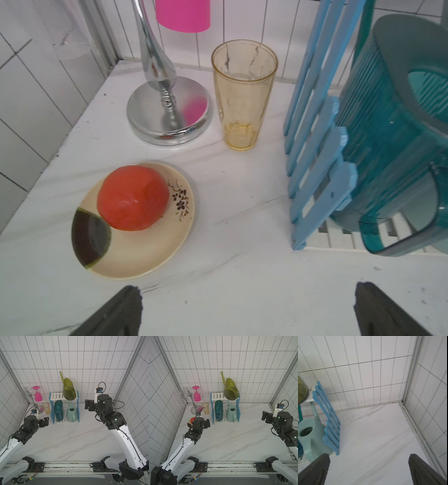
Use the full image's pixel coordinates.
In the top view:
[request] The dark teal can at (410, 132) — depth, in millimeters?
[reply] 163
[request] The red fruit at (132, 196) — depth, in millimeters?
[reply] 250
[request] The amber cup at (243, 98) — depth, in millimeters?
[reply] 273
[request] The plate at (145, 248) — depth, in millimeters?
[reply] 279
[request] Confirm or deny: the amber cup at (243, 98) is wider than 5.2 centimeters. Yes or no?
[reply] Yes
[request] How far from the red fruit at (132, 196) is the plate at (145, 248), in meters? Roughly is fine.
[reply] 0.07
